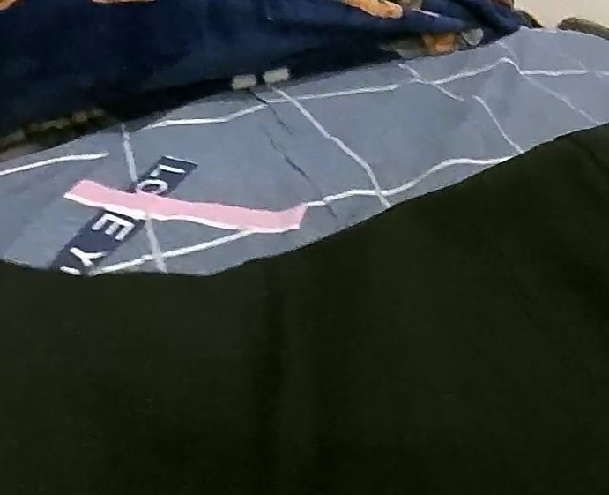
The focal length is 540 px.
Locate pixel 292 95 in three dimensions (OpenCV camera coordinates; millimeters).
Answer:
(-6, -111, 384)

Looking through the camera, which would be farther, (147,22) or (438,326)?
(147,22)

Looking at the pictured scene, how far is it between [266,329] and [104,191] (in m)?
0.17

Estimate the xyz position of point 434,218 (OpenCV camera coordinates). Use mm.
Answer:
(52, -13, 215)

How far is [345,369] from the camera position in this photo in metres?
0.16

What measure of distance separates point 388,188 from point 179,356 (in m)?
0.17

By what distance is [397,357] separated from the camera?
169 mm

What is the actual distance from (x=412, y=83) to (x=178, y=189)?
0.22 m

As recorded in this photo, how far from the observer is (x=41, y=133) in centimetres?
32.6

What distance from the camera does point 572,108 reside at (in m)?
0.41

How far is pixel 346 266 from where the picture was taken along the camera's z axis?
0.20m

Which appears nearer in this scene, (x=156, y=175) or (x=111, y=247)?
(x=111, y=247)

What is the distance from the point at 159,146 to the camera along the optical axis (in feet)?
1.07

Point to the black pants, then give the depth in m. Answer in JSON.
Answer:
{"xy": [436, 384], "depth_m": 0.163}

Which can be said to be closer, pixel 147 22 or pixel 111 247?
pixel 111 247

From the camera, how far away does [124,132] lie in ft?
1.11

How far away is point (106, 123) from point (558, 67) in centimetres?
43.6

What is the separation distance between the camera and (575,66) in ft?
1.69
